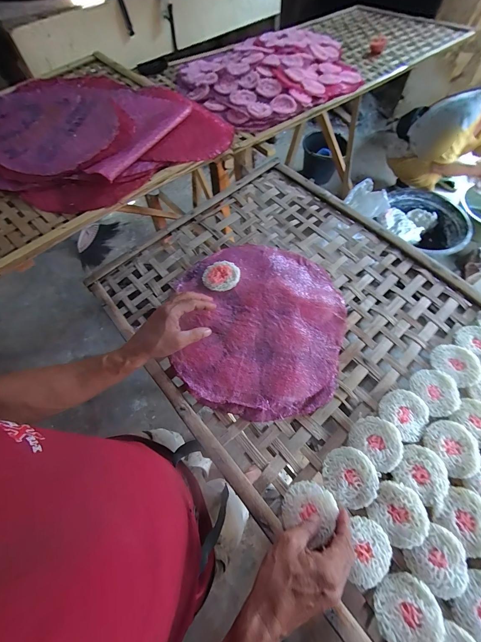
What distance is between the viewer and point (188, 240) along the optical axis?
2.120ft

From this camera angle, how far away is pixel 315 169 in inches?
72.78

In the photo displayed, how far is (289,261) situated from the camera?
589 millimetres

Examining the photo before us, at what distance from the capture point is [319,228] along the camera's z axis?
64.4cm

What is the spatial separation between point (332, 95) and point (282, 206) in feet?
1.626

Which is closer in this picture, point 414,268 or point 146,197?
point 414,268

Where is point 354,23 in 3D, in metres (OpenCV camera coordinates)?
(0.457, -1.188, 1.063)

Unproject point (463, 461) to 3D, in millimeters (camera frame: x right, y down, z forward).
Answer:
(336, 212, 403)

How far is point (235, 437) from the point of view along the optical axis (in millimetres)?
444

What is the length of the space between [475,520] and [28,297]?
6.612ft

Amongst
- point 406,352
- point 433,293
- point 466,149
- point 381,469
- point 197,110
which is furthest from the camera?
point 466,149

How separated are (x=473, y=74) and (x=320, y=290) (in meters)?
2.306

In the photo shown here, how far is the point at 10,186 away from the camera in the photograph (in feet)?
1.947

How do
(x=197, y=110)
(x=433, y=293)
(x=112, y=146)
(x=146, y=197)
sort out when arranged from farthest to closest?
(x=146, y=197), (x=197, y=110), (x=112, y=146), (x=433, y=293)

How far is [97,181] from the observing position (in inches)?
23.24

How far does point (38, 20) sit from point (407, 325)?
2131 millimetres

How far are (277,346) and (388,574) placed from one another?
0.349 meters

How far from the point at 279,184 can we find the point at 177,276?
1.237 ft

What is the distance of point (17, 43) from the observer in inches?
57.10

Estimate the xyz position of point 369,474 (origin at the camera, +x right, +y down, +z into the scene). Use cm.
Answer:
(19.2, 22.7, 39.9)

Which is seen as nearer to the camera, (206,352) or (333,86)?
(206,352)

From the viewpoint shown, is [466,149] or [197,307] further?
[466,149]

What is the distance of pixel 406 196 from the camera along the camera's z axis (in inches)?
63.53
